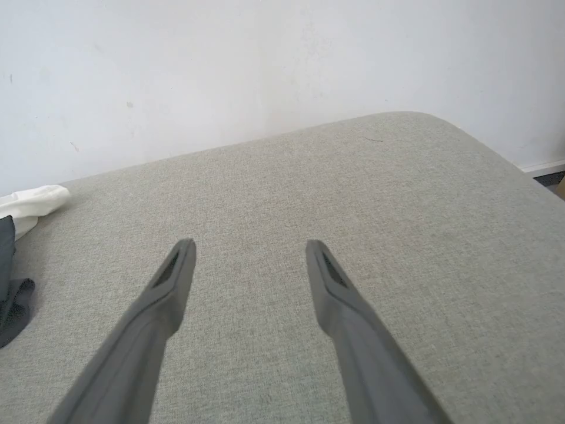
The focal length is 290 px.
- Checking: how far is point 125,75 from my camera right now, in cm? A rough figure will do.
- About 41 cm
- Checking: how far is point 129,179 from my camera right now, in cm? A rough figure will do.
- About 35 cm
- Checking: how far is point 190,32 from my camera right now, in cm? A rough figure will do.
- About 39 cm
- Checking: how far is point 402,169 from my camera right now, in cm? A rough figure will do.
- About 31 cm
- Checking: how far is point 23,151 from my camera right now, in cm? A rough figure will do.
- About 45 cm
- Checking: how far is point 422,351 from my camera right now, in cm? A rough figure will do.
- About 18 cm
